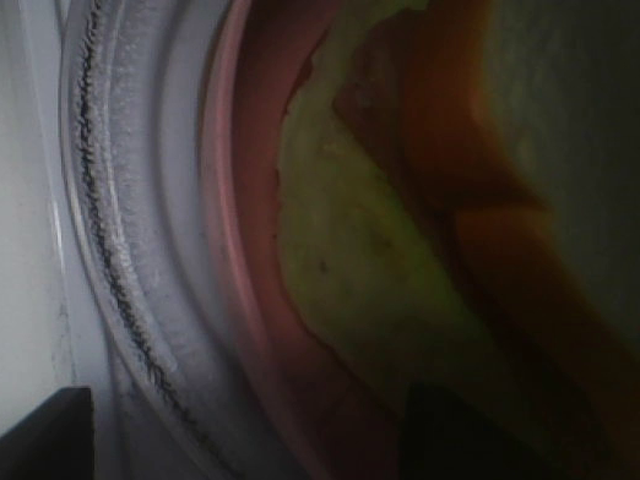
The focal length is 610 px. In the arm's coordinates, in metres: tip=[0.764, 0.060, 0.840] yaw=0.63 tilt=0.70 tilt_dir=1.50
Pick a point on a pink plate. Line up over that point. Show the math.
Pink plate: at (248, 318)
Going straight down, the gripper lands at: (184, 417)
Error right in the image: about 0.000 m
Error up in the image: about 0.021 m
Image right, in the arm's axes = (cos(yaw), sin(yaw)) = (cos(0.63), sin(0.63)) = (0.808, 0.589)
Image up, in the arm's axes = (-sin(yaw), cos(yaw)) = (-0.589, 0.808)
Move = error right * image right + error up * image up = 0.000 * (0.808, 0.589) + 0.021 * (-0.589, 0.808) = (-0.012, 0.017) m
Target = tip + move = (0.764, 0.060) + (-0.012, 0.017) = (0.752, 0.077) m
Length of the move = sqrt((-0.012)^2 + 0.017^2) = 0.021 m
Lined up to begin with (within 0.02 m)? 0.021 >= 0.02, so no
